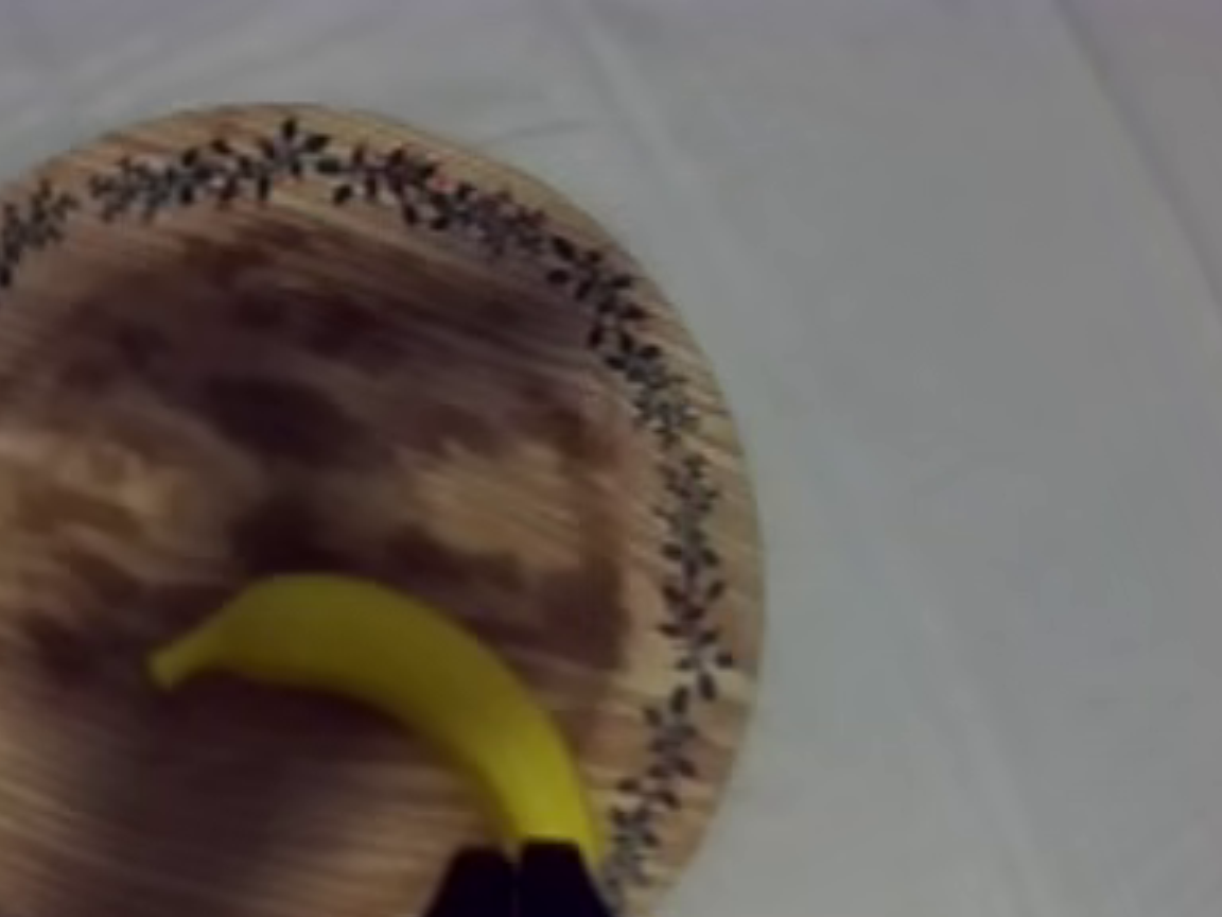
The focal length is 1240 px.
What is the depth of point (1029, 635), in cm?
42.3
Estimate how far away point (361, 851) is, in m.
0.364
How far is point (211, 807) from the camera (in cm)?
35.5
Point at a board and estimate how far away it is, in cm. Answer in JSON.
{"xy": [65, 539], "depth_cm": 34.7}
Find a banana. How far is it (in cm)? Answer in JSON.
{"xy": [396, 673], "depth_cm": 33.8}
